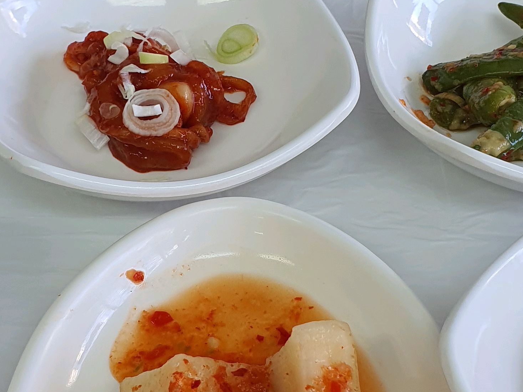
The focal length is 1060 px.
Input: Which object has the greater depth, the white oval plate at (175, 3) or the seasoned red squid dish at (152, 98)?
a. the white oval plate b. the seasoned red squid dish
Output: a
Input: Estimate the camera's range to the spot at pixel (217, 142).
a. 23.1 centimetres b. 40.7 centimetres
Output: b
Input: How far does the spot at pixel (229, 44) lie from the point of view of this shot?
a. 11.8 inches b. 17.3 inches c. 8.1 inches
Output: b
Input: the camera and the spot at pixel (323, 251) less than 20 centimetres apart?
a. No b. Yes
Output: a
